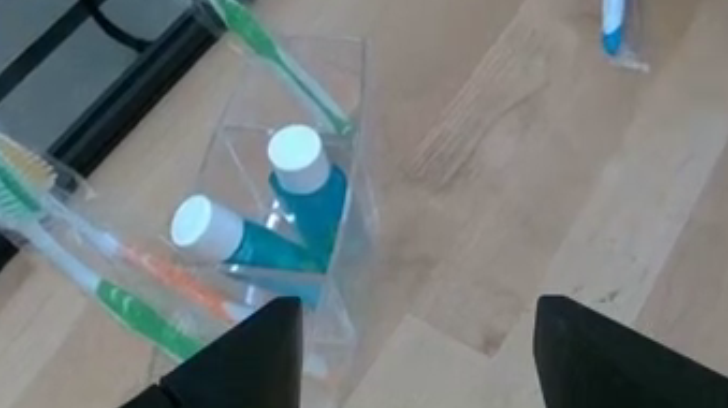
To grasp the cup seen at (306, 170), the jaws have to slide left.
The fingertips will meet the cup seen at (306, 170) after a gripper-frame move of 0.029 m to the left, 0.030 m down and 0.170 m forward.
